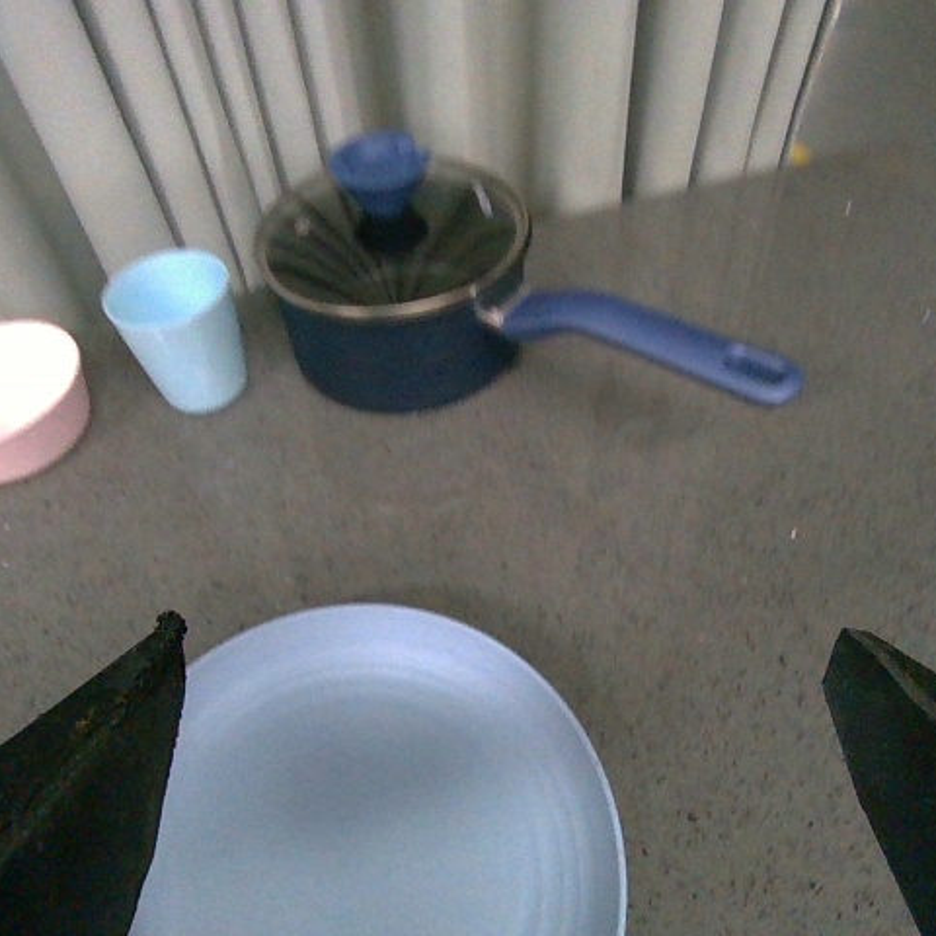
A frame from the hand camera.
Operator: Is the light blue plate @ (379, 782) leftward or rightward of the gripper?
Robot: Going by the photo, left.
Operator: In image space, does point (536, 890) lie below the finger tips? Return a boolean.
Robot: True.
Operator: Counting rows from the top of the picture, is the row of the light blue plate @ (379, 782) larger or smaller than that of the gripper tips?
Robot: The row number is larger for the light blue plate @ (379, 782).
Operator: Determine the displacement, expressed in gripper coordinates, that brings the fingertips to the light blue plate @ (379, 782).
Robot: It's 33 mm left, 213 mm down and 148 mm forward.
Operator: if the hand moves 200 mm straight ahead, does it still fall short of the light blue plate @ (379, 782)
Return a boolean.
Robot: false
